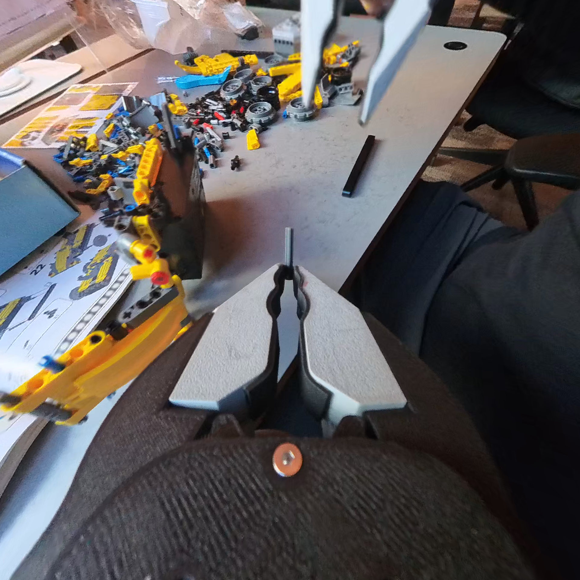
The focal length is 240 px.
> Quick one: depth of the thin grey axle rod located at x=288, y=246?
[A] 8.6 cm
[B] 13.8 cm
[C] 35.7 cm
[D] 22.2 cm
B
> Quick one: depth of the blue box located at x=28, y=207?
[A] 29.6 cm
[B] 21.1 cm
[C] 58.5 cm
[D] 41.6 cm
B
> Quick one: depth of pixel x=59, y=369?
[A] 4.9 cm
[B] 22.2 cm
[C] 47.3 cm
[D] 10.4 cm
D
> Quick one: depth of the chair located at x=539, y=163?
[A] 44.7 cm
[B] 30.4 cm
B
